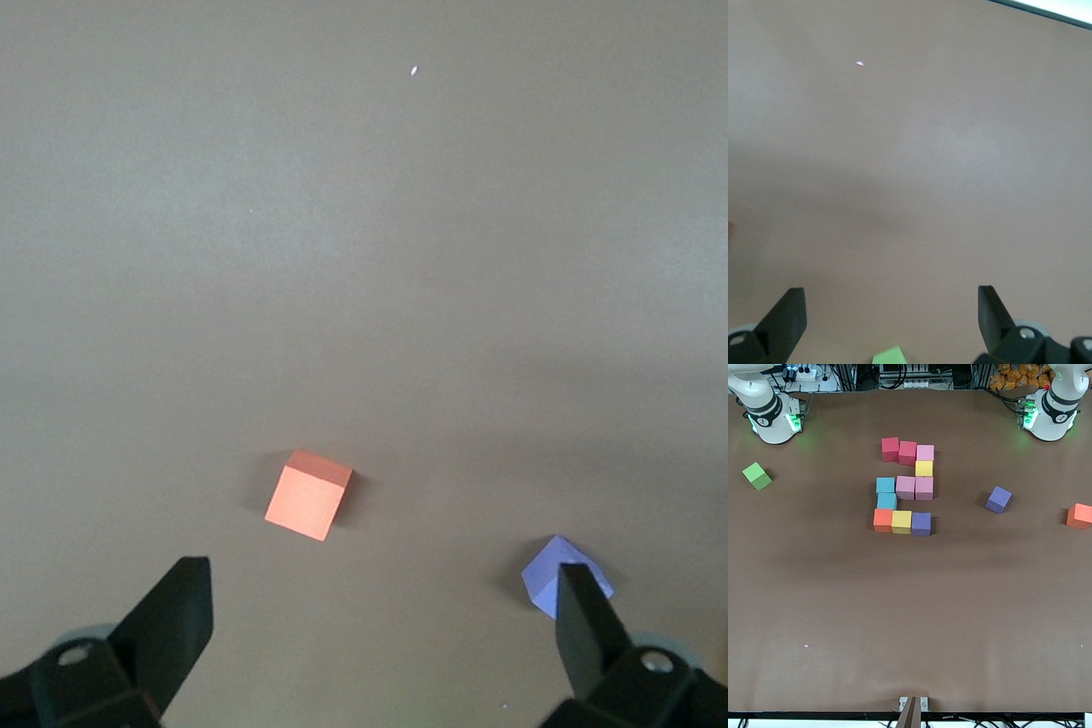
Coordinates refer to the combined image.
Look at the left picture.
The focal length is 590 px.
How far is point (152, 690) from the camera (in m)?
0.120
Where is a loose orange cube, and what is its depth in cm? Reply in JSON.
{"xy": [310, 496], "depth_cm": 56.7}
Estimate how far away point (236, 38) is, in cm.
55.2
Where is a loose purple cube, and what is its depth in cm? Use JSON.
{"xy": [545, 570], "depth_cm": 60.0}
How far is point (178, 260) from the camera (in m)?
0.585
